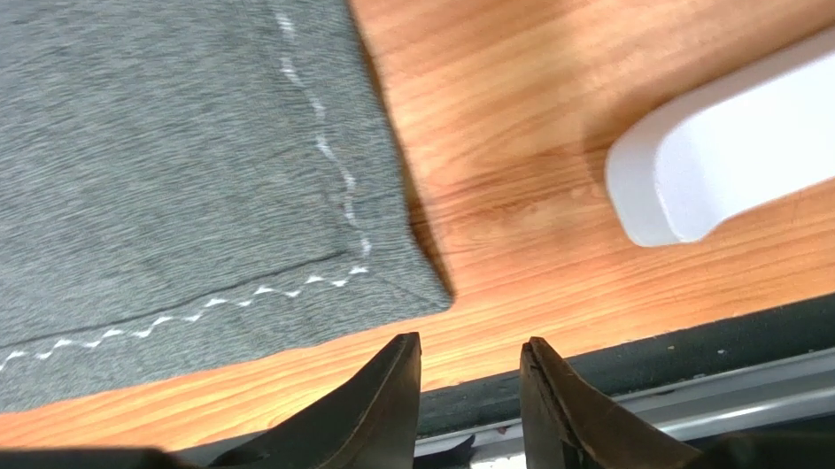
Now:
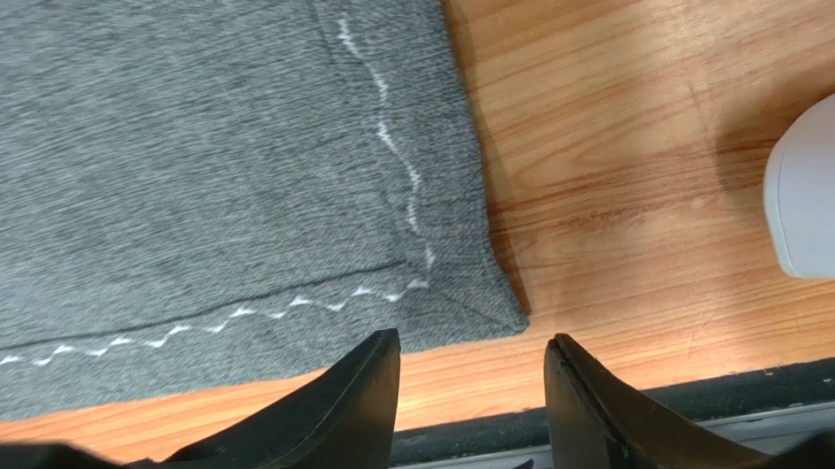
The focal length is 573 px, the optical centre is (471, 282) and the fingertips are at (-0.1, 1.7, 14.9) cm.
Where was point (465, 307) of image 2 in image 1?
[397, 288]
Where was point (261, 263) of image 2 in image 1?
[230, 257]
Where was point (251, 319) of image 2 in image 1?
[223, 307]
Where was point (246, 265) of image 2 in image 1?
[218, 260]
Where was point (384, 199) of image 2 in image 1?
[327, 199]
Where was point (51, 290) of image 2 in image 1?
[54, 286]
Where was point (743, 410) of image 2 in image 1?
[655, 382]
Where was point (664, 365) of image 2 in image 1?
[572, 336]
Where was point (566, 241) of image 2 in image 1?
[475, 229]
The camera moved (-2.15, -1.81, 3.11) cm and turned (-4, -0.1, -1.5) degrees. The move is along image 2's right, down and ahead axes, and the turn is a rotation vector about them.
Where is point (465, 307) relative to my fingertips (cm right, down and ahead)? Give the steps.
Match in image 1: (397, 288)
Lens distortion: small
Corrected for the turn = (397, 288) rotated by (4, 0.1, 1.5) degrees = (398, 246)
Disparity in x = 398 - 465 = -67 px
Pixels from centre = 398 - 471 = -73 px
Depth = (focal length * move right - pixels from centre * move ahead) / disparity = (573 * (-2.15) - (-73) * 3.11) / (-67) = (-1231.95 - (-227.03)) / (-67) = -1004.92 / (-67) = 15.0 cm
Right of the camera = (x - centre x) * depth / focal length = (465 - 471) * 15.0 / 573 = -0.2 cm
Down from the camera = (y - centre y) * depth / focal length = (307 - 282) * 15.0 / 573 = 0.7 cm
From the fingertips = (right, down, depth) - fingertips = (-0.2, 0.7, 15.0) - (-0.1, 1.7, 14.9) = (-0.1, -1.0, 0.1) cm
Would closing now pinch that exact spot? maybe
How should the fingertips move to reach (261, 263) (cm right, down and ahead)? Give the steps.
Match in image 1: (230, 257)
Lens distortion: small
Corrected for the turn = (230, 257) rotated by (4, 0.1, 1.5) degrees = (231, 210)
Disparity in y = 210 - 263 = -53 px
Pixels from centre = 210 - 282 = -72 px
Depth = (focal length * move down - pixels from centre * move ahead) / disparity = (573 * (-1.81) - (-72) * 3.11) / (-53) = (-1037.13 - (-223.92)) / (-53) = -813.21 / (-53) = 15.3 cm
Right of the camera = (x - centre x) * depth / focal length = (261 - 471) * 15.3 / 573 = -5.6 cm
Down from the camera = (y - centre y) * depth / focal length = (263 - 282) * 15.3 / 573 = -0.5 cm
From the fingertips = (right, down, depth) - fingertips = (-5.6, -0.5, 15.3) - (-0.1, 1.7, 14.9) = (-5.5, -2.2, 0.4) cm
Would closing now pinch that exact spot? no
